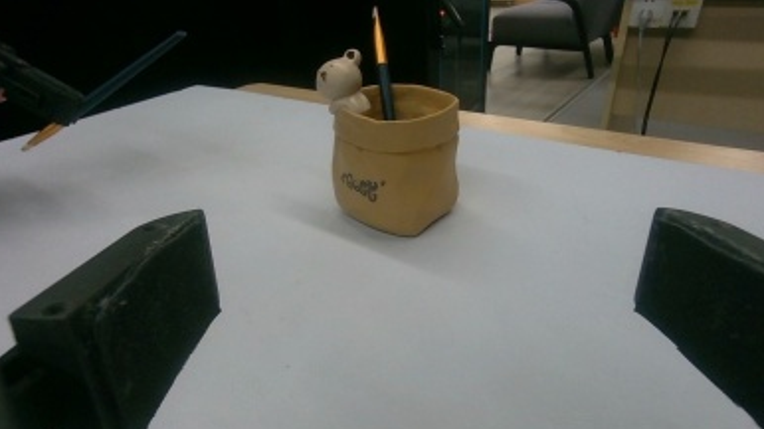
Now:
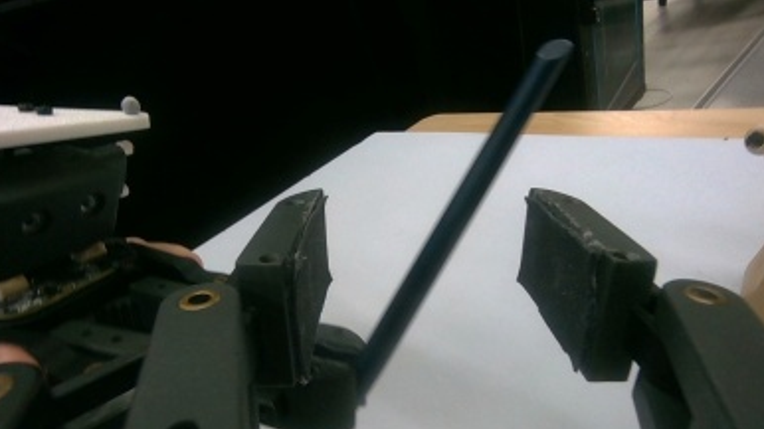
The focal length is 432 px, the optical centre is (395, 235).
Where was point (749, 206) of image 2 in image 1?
hidden
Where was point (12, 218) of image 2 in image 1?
out of view
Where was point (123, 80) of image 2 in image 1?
out of view
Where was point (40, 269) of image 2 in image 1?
out of view
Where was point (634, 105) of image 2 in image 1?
hidden
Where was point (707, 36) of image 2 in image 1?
[542, 87]
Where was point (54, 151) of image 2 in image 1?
out of view
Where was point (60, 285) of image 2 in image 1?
out of view
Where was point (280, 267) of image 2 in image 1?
on the gripper
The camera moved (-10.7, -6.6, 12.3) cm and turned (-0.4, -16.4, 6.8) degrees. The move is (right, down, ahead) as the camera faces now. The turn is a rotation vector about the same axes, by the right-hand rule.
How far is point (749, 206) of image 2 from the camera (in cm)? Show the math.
In image 1: hidden, so can't triangulate
Estimated depth ~ 25.2 cm
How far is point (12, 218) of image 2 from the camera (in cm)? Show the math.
In image 1: out of view, so can't triangulate
Estimated depth ~ 12.7 cm
